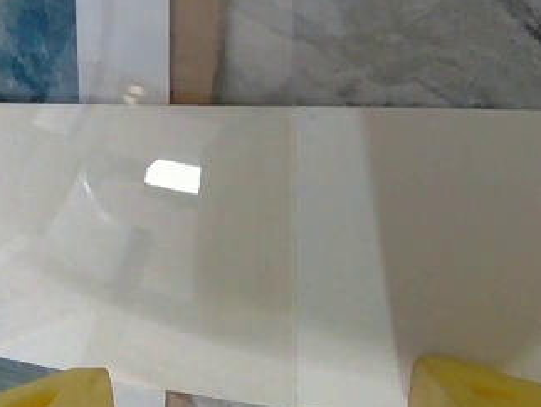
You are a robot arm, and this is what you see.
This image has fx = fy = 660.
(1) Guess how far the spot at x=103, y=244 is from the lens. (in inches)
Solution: 4.3 inches or so.
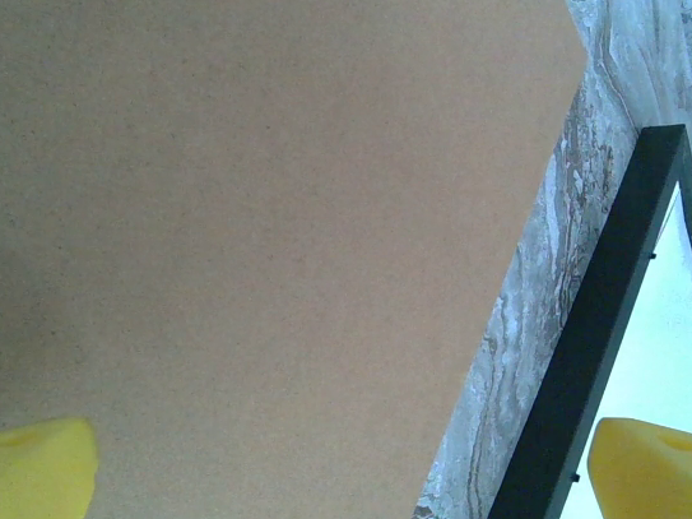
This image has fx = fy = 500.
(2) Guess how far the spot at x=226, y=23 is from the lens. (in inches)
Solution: 5.0 inches or so.
